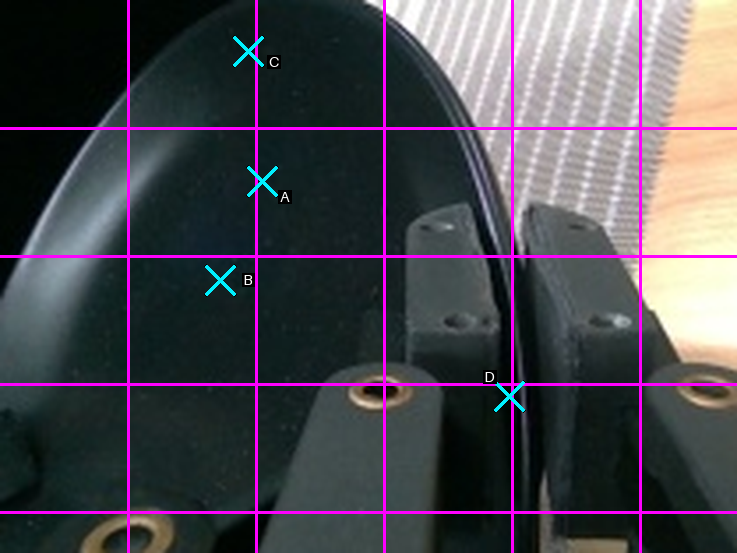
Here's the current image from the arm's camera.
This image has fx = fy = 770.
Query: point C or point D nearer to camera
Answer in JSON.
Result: {"result": "point D"}
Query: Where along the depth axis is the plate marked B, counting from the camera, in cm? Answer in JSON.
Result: {"result_cm": 19.6}
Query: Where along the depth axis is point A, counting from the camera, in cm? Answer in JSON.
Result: {"result_cm": 18.7}
